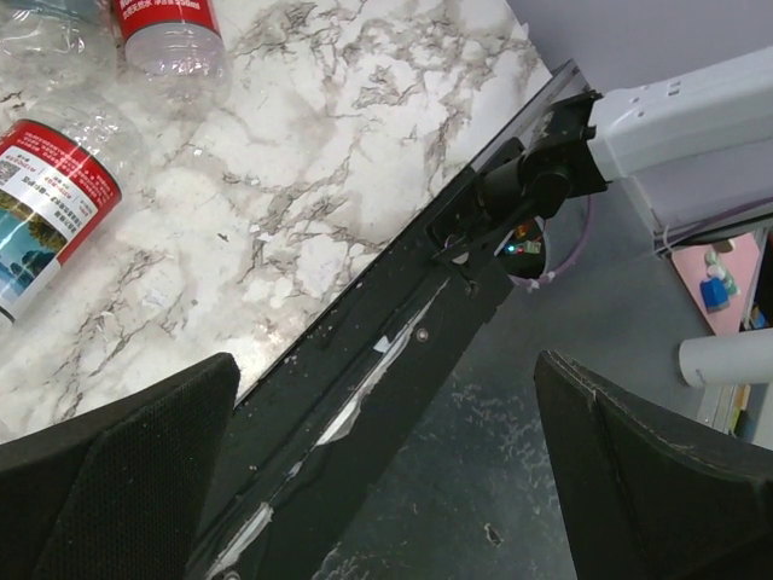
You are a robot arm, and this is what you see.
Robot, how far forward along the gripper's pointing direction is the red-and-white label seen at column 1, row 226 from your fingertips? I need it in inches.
About 4.2 inches

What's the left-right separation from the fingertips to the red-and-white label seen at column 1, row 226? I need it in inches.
Left 7.5 inches

